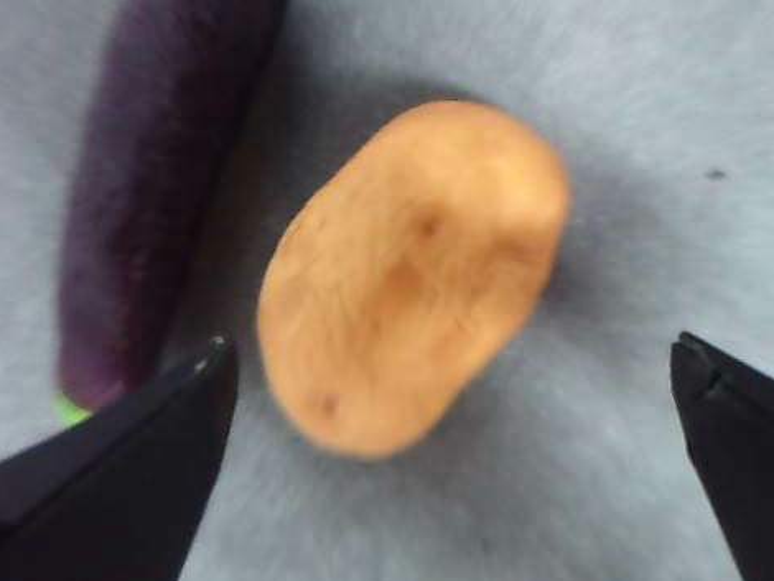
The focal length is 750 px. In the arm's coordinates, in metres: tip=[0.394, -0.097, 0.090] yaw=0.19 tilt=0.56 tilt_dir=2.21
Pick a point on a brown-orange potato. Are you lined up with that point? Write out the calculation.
Brown-orange potato: pixel (410, 275)
Going straight down, the gripper lands at: (536, 344)
Offset right in the picture: about -0.018 m
Offset up in the picture: about 0.018 m
Picture right, in the arm's axes = (cos(yaw), sin(yaw)) = (cos(0.19), sin(0.19)) = (0.982, 0.189)
Picture up, in the arm's axes = (-sin(yaw), cos(yaw)) = (-0.189, 0.982)
Move = offset right * picture right + offset up * picture up = -0.018 * (0.982, 0.189) + 0.018 * (-0.189, 0.982) = (-0.021, 0.014) m
Target = tip + move = (0.394, -0.097) + (-0.021, 0.014) = (0.373, -0.083) m
Length of the move = sqrt((-0.021)^2 + 0.014^2) = 0.025 m
Lined up (within 0.02 m)? 0.025 >= 0.02, so no
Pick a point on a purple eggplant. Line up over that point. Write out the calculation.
Purple eggplant: pixel (167, 142)
Going straight down, the gripper lands at: (536, 344)
Offset right in the picture: about -0.096 m
Offset up in the picture: about 0.057 m
Picture right, in the arm's axes = (cos(yaw), sin(yaw)) = (cos(0.19), sin(0.19)) = (0.982, 0.189)
Picture up, in the arm's axes = (-sin(yaw), cos(yaw)) = (-0.189, 0.982)
Move = offset right * picture right + offset up * picture up = -0.096 * (0.982, 0.189) + 0.057 * (-0.189, 0.982) = (-0.105, 0.038) m
Target = tip + move = (0.394, -0.097) + (-0.105, 0.038) = (0.289, -0.059) m
Length of the move = sqrt((-0.105)^2 + 0.038^2) = 0.112 m
Lined up to begin with (within 0.02 m)? 0.112 >= 0.02, so no
